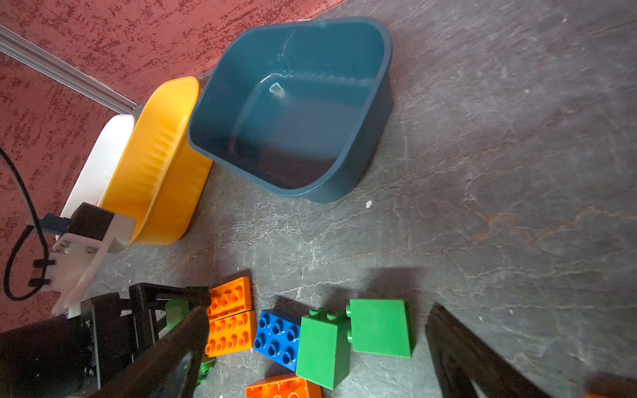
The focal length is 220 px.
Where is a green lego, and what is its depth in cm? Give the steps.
Location: (323, 346)
Edge pixels: (299, 346), (350, 351)
Apparent span = √((350 − 299)² + (351 − 346)²) = 51 px
Physical span ≈ 4.2 cm
Distance = focal length × physical span ÷ apparent span = 220 × 4.2 ÷ 51 = 18.1 cm
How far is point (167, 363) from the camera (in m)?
0.072
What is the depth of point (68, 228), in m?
0.193
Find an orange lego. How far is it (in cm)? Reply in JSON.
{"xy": [233, 330], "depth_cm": 23.8}
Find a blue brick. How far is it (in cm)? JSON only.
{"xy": [279, 328], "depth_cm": 20.1}
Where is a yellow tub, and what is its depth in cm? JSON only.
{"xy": [142, 184], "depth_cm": 39.8}
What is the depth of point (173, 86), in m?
0.370
